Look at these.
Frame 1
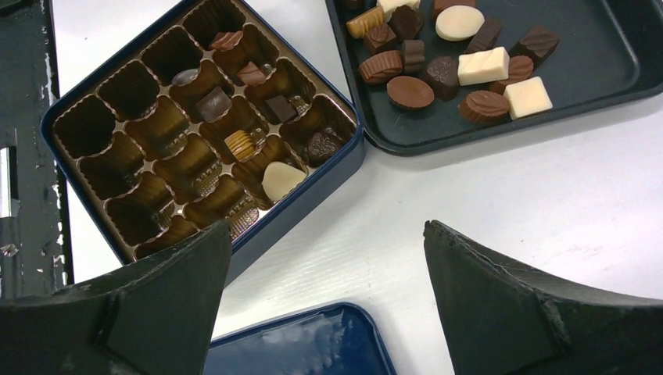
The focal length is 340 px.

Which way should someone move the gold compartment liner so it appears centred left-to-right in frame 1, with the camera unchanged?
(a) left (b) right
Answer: (b) right
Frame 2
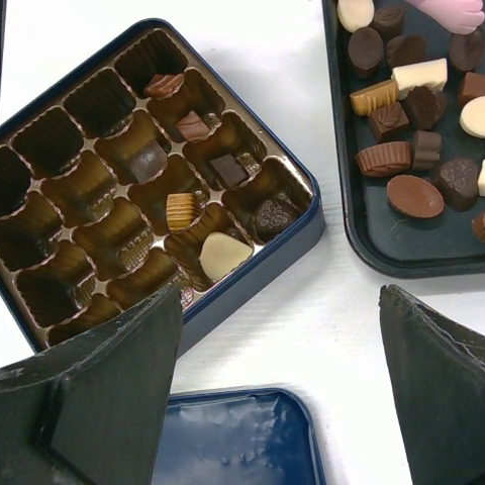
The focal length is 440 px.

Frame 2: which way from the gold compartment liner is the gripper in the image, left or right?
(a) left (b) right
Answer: (b) right
